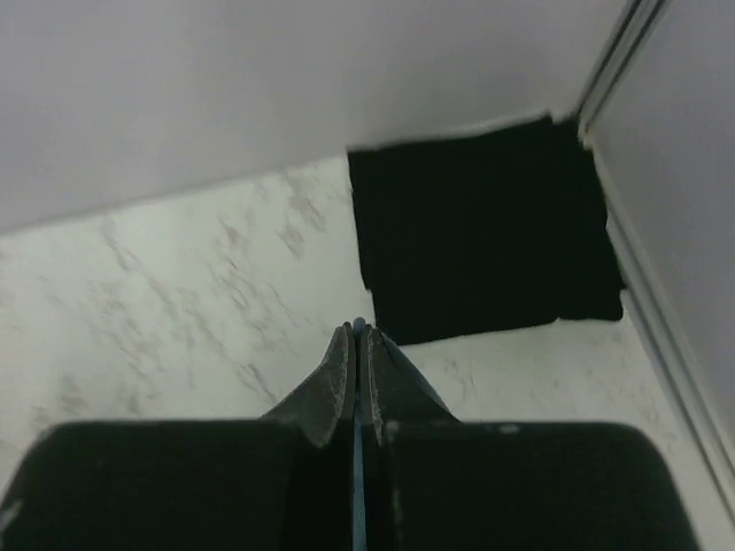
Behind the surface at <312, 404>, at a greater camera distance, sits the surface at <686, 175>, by 39.1 cm.
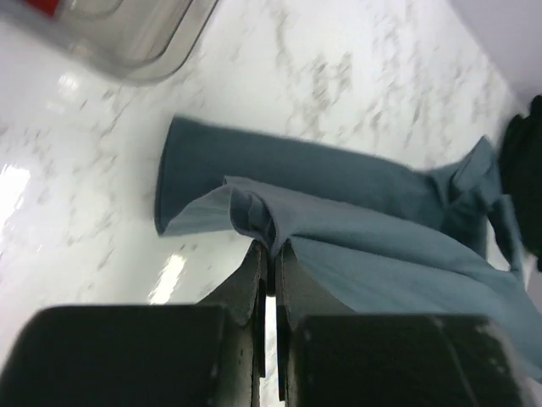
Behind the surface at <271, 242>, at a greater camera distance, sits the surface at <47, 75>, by 12.5 cm.
